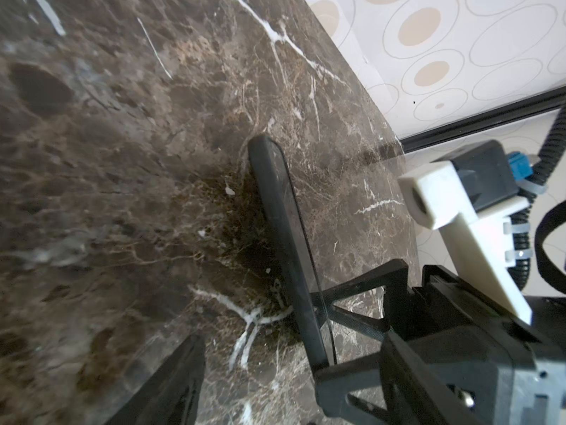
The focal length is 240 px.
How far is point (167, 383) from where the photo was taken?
2.75 inches

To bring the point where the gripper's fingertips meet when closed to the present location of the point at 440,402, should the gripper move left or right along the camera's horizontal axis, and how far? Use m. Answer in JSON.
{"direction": "right", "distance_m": 0.039}

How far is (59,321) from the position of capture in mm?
84

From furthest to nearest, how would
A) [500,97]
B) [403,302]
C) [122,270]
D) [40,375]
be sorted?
1. [500,97]
2. [403,302]
3. [122,270]
4. [40,375]

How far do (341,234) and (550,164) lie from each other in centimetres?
16.4

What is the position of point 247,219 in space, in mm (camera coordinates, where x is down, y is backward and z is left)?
(4, -156, 23)

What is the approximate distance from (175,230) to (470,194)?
0.15 meters

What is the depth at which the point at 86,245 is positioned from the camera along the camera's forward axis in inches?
3.63

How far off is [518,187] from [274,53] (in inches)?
7.71

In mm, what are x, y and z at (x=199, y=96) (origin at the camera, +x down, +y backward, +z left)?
(-63, -142, 49)

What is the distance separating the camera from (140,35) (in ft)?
0.39

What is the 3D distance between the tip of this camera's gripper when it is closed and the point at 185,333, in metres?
0.05

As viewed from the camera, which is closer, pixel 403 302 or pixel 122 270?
pixel 122 270

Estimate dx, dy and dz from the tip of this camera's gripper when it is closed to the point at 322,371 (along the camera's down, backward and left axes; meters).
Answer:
(0.024, -0.026, -0.018)

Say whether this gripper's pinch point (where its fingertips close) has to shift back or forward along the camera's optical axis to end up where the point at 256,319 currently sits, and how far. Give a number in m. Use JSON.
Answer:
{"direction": "forward", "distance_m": 0.055}

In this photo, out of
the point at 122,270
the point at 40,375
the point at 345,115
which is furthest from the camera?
the point at 345,115

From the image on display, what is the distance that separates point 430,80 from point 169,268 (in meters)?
0.55

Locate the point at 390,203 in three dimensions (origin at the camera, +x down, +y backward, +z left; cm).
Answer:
(-1.6, -42.8, -19.7)

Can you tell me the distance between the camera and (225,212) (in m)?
0.14

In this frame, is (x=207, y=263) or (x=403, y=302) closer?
(x=207, y=263)

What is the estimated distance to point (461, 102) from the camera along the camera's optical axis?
51.1 centimetres

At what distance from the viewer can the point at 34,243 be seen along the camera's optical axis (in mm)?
82

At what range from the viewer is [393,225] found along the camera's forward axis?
16.40 inches

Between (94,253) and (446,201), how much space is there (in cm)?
16.0

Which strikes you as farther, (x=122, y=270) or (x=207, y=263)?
(x=207, y=263)

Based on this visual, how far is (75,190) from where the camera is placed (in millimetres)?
92

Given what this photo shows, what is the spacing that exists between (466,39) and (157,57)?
477mm
